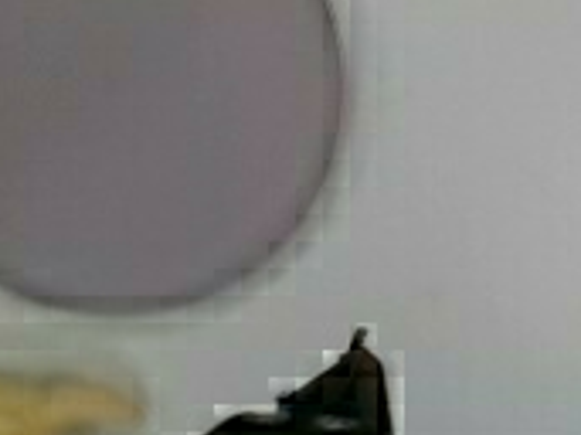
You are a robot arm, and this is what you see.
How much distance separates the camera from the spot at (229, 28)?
52.6 cm.
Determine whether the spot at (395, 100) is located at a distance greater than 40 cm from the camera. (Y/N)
Y.
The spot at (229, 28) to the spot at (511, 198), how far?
16.9 cm.
